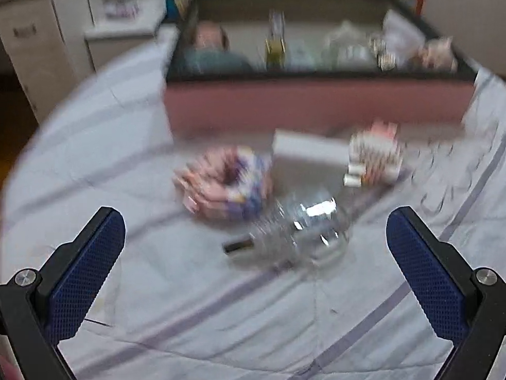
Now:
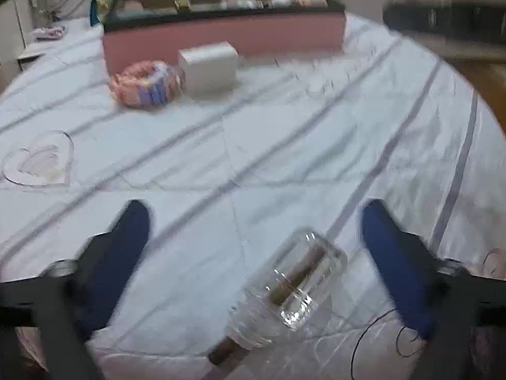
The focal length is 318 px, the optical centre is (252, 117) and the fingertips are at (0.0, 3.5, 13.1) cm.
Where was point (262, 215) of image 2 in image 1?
out of view
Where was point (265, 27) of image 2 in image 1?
[378, 93]
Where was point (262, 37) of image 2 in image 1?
[372, 104]
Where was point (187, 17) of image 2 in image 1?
[281, 75]
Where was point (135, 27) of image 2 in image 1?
[212, 81]
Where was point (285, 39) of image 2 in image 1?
[400, 109]
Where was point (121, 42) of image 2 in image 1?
[193, 100]
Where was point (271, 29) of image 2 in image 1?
[384, 96]
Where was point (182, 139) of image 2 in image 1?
[262, 289]
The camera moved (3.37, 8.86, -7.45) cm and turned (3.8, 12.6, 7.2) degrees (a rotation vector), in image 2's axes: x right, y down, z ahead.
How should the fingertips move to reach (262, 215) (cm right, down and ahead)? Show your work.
Match in image 1: out of view, so can't triangulate
Estimated depth ≈ 17.3 cm
Right of the camera ≈ 0.6 cm
Down from the camera ≈ 5.5 cm
From the fingertips = (right, down, depth) - fingertips = (0.6, 5.5, 17.3) - (0.0, 3.5, 13.1) = (0.6, 2.0, 4.2) cm
Would the fingertips close on that exact spot? no
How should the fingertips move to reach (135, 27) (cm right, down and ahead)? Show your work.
Match in image 1: (212, 81)
Lens distortion: too large to triangulate
Estimated depth ≈ 29.5 cm
Right of the camera ≈ -11.8 cm
Down from the camera ≈ -9.1 cm
From the fingertips = (right, down, depth) - fingertips = (-11.8, -9.1, 29.5) - (0.0, 3.5, 13.1) = (-11.8, -12.6, 16.4) cm
Would the fingertips close on that exact spot? no
